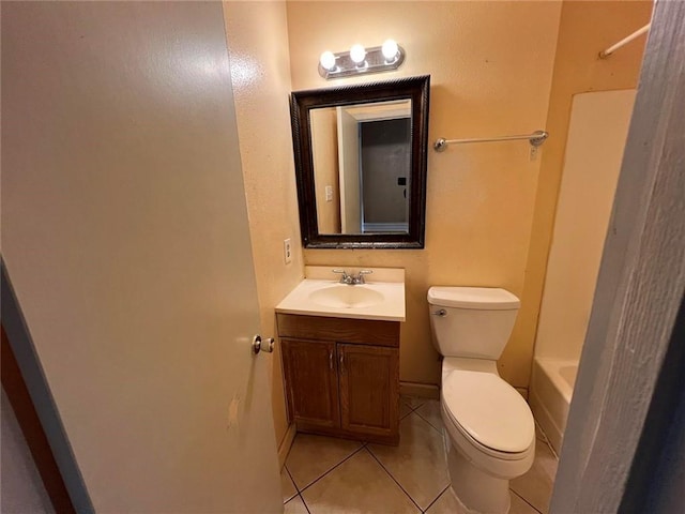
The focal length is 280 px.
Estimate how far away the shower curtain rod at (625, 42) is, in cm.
118.0
